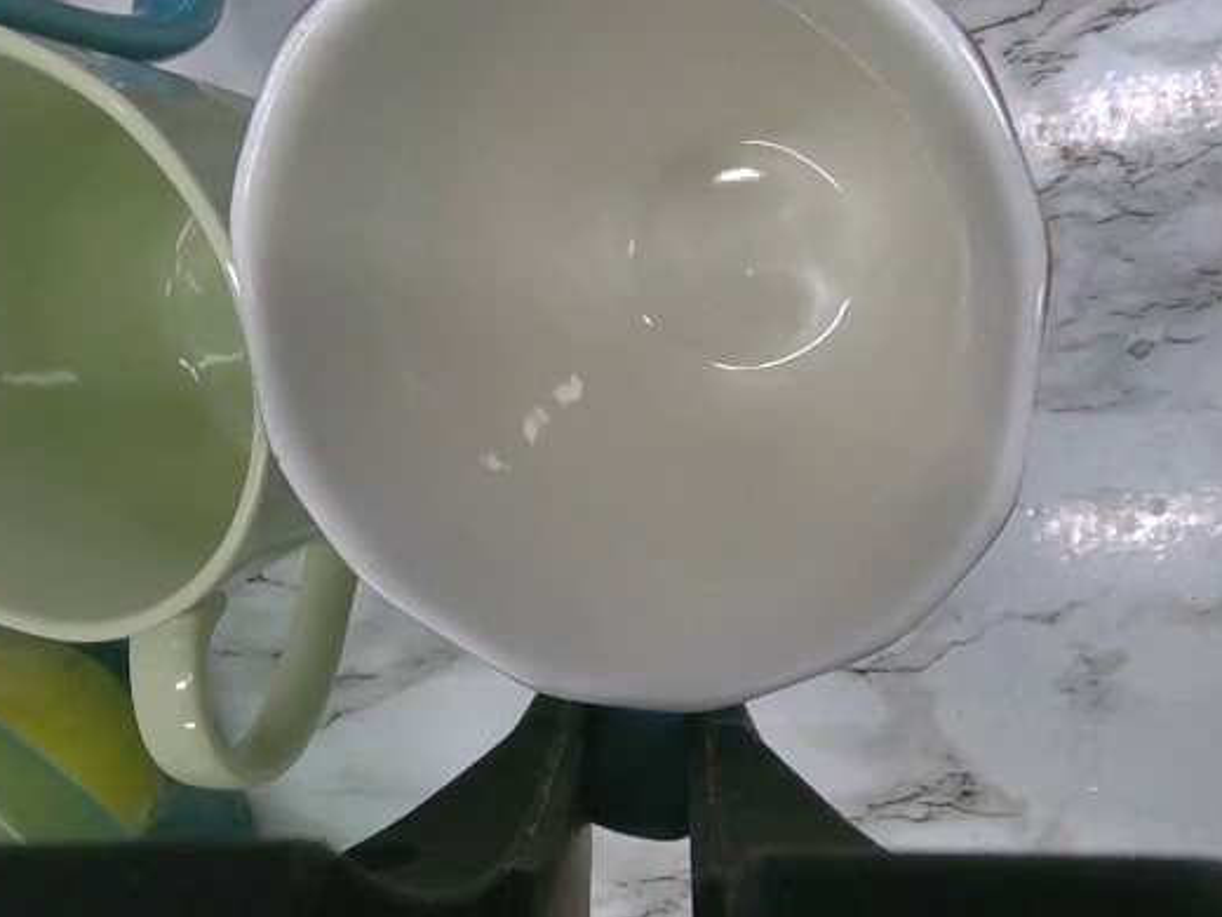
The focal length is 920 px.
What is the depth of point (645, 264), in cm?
13.1
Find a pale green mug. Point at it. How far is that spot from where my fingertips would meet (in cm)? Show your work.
Where the fingertips would meet: at (650, 687), depth ≈ 14.9 cm
Pale green mug: at (106, 483), depth ≈ 18.2 cm
Forward = object depth − fingertip depth = 18.2 − 14.9 = 3.3 cm
Right of the fingertips ≈ -11.0 cm
Down from the fingertips ≈ -3.6 cm
Distance = √(forward² + right² + down²) = √(3.3² + (-11.0)² + (-3.6)²) = 12.0 cm
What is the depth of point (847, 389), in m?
0.122
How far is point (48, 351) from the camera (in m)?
0.181
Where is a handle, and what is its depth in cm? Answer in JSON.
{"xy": [170, 683], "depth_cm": 15.7}
